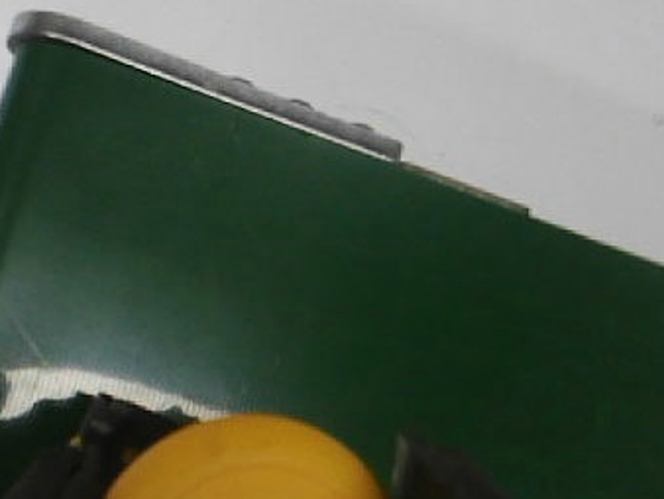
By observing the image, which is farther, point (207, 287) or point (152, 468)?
point (207, 287)

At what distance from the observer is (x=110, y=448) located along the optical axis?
0.128 metres

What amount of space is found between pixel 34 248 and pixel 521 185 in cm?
16.5

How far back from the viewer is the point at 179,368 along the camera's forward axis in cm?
18.0

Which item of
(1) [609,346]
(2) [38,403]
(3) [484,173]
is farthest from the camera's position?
(3) [484,173]

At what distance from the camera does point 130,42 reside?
0.185 metres

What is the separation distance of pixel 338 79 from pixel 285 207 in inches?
3.80

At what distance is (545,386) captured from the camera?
8.15 inches

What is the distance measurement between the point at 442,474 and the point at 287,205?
0.296ft

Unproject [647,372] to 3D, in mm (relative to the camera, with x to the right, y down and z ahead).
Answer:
(68, 27, 216)

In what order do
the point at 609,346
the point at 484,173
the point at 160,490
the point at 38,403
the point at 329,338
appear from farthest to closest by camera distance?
the point at 484,173 > the point at 609,346 > the point at 329,338 > the point at 38,403 > the point at 160,490

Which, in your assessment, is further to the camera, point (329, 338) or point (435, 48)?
point (435, 48)

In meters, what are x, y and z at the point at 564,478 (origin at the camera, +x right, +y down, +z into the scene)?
(0.048, 0.048, 0.205)

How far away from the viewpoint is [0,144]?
178 millimetres

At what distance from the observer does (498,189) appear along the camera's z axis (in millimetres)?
292

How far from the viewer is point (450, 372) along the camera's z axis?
0.656 feet

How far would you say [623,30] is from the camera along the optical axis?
319mm

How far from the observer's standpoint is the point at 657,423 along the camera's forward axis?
215 millimetres

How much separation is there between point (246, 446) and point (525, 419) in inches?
4.12

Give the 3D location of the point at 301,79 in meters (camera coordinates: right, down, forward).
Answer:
(-0.009, -0.048, 0.275)

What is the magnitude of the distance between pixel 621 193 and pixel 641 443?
0.373 ft

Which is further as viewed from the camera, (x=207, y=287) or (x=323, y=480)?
(x=207, y=287)

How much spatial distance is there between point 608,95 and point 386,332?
15.2cm
